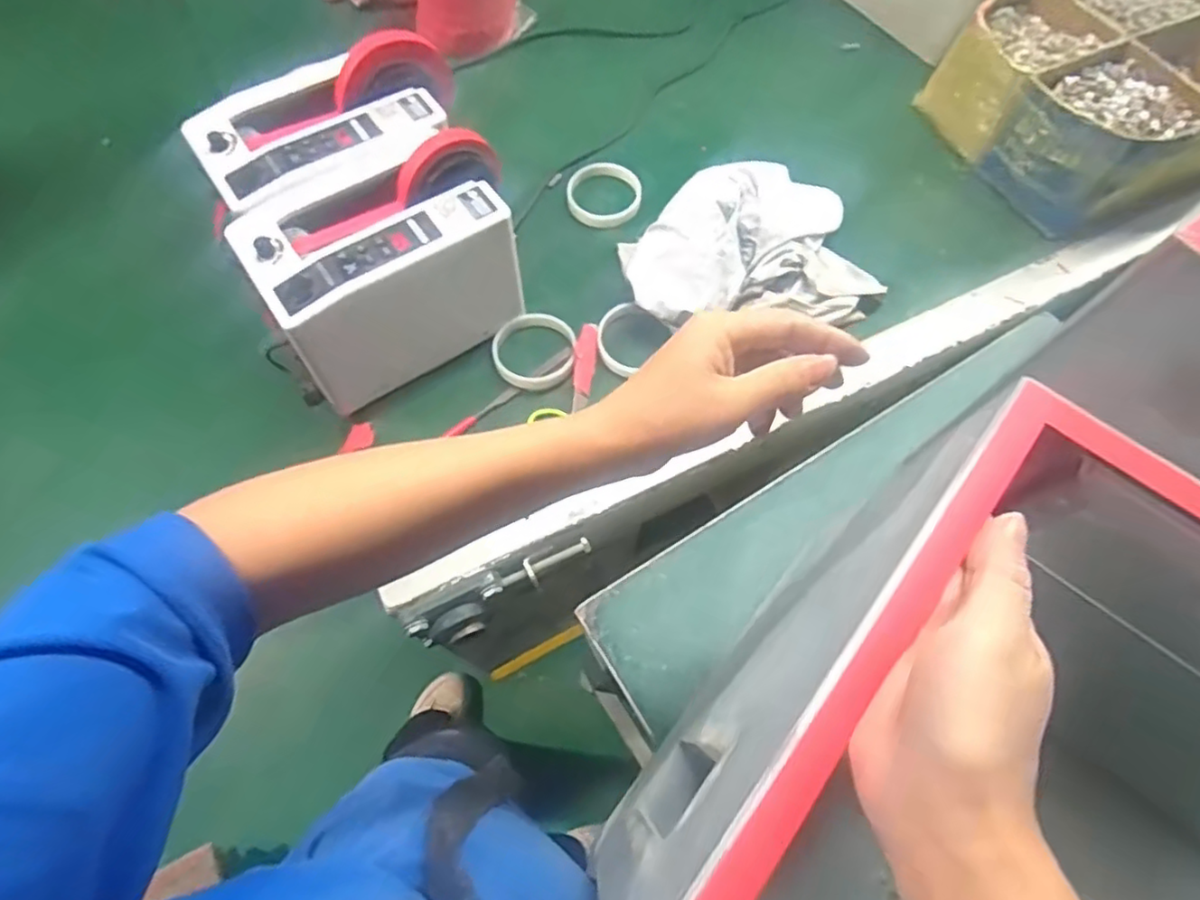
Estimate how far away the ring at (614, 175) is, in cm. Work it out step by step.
Opposite edges: (565, 196), (642, 196)
True size ~ 8.8 cm
Apparent size = 642 - 565 = 77 px
Focal length ~ 640 px
Depth = focal length * true size / apparent size = 640 * 8.8 / 77 = 73.1 cm
